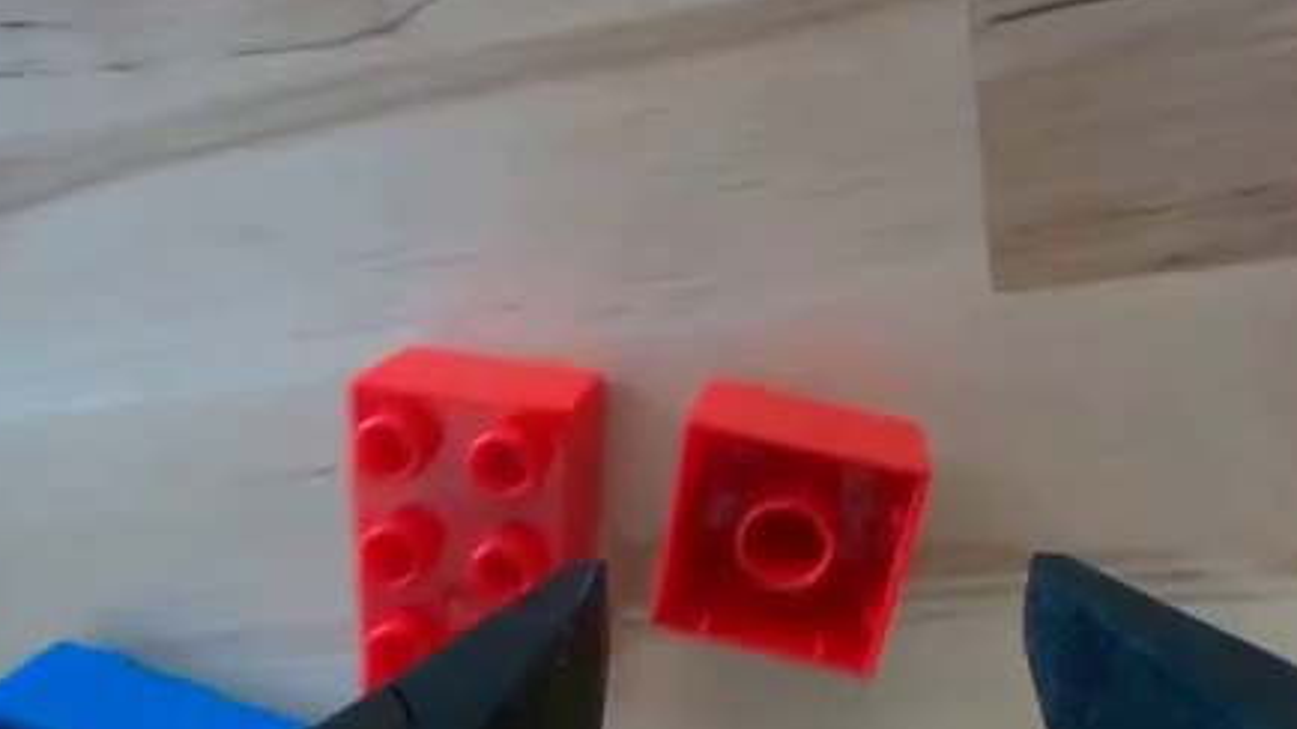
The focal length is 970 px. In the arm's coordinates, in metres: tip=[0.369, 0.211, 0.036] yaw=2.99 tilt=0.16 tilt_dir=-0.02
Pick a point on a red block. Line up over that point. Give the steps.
Red block: at (799, 470)
Spot straight below the gripper: (842, 505)
Error right in the image ≈ -0.007 m
Error up in the image ≈ 0.004 m
Image right, in the arm's axes = (cos(yaw), sin(yaw)) = (cos(2.99), sin(2.99)) = (-0.989, 0.151)
Image up, in the arm's axes = (-sin(yaw), cos(yaw)) = (-0.151, -0.989)
Move = error right × image right + error up × image up = -0.007 × (-0.989, 0.151) + 0.004 × (-0.151, -0.989) = (0.006, -0.005) m
Goal = tip + move = (0.369, 0.211) + (0.006, -0.005) = (0.375, 0.206) m
Length of the move = √(0.006² + (-0.005)²) = 0.008 m
Already lined up (within 0.02 m)? 0.008 < 0.02, so yes
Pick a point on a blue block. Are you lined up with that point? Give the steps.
Blue block: at (91, 727)
Spot straight below the gripper: (842, 505)
Error right in the image ≈ -0.121 m
Error up in the image ≈ -0.046 m
Image right, in the arm's axes = (cos(yaw), sin(yaw)) = (cos(2.99), sin(2.99)) = (-0.989, 0.151)
Image up, in the arm's axes = (-sin(yaw), cos(yaw)) = (-0.151, -0.989)
Move = error right × image right + error up × image up = -0.121 × (-0.989, 0.151) + (-0.046) × (-0.151, -0.989) = (0.127, 0.027) m
Goal = tip + move = (0.369, 0.211) + (0.127, 0.027) = (0.496, 0.238) m
Length of the move = √(0.127² + 0.027²) = 0.130 m
Lined up (within 0.02 m)? 0.130 ≥ 0.02, so no
